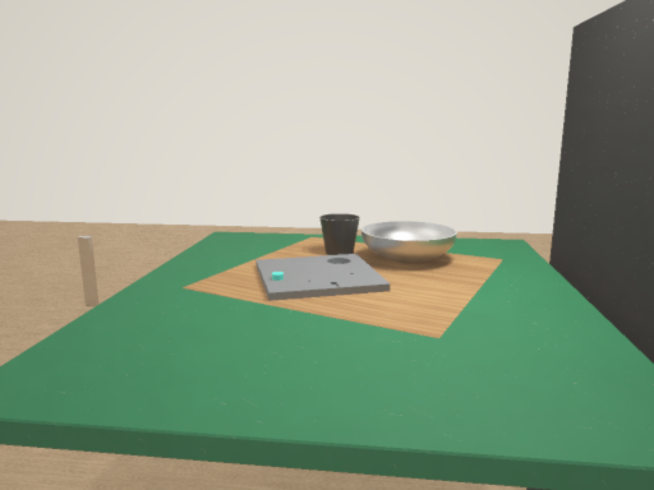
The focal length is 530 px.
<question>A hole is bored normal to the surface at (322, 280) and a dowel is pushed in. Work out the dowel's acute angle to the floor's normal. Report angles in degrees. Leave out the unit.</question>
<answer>0</answer>
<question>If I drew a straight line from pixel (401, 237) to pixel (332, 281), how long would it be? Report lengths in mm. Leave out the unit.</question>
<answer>312</answer>
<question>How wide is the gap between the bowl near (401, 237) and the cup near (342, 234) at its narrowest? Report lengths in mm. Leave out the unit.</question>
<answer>13</answer>
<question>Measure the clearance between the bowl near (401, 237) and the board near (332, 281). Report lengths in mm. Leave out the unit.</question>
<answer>26</answer>
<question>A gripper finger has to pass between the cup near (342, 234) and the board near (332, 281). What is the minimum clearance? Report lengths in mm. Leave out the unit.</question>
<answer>35</answer>
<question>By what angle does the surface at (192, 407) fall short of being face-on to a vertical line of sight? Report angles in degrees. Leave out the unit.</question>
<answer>0</answer>
